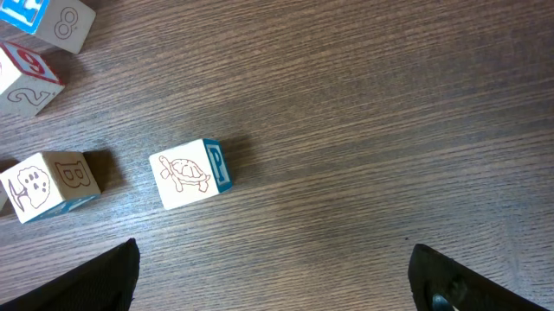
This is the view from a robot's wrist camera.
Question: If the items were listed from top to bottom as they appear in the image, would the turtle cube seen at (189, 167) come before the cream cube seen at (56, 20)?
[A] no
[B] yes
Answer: [A] no

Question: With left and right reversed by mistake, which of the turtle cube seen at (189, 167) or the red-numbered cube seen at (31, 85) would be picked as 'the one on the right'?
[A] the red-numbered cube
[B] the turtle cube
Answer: [A] the red-numbered cube

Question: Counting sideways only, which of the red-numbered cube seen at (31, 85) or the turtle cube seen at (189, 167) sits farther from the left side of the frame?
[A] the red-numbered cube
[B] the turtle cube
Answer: [B] the turtle cube

